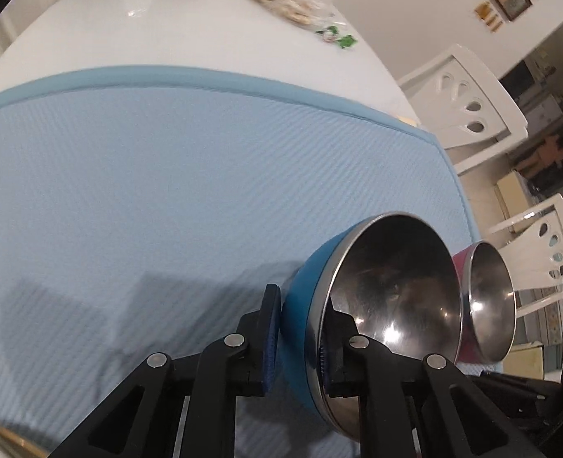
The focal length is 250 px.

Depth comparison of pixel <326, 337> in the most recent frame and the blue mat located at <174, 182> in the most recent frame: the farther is the blue mat located at <174, 182> in the most recent frame.
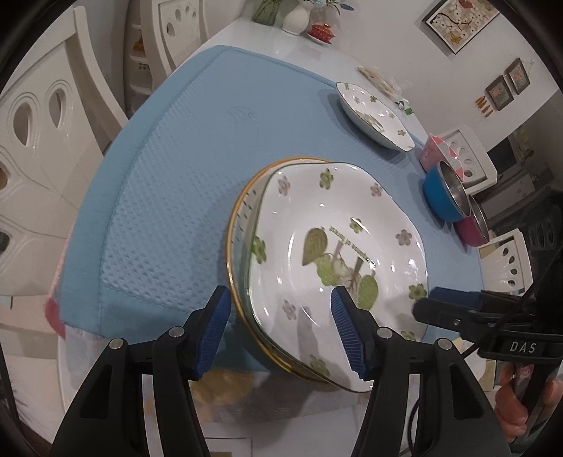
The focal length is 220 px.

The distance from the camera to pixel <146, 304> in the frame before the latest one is 134 millimeters.
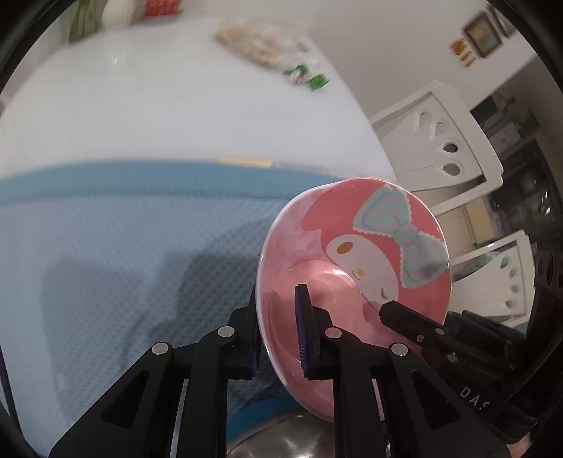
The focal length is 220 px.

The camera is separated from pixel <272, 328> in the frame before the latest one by 106 millimeters.
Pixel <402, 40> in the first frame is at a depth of 717 millimeters.
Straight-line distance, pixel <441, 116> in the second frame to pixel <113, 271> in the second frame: 1577 millimeters.
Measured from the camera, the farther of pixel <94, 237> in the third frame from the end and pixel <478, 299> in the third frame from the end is pixel <478, 299> in the third frame from the end.
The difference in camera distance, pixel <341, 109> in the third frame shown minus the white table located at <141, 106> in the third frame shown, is 145 millimeters.
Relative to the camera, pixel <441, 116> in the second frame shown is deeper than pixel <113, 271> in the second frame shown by 794 millimeters.
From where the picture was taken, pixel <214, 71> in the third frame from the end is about 220 millimeters away.
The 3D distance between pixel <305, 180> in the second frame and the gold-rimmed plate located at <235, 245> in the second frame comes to 78 millimeters.
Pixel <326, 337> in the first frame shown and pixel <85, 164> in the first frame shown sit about 195 millimeters from each other.
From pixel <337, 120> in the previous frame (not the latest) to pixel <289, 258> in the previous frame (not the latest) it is 280 millimeters.
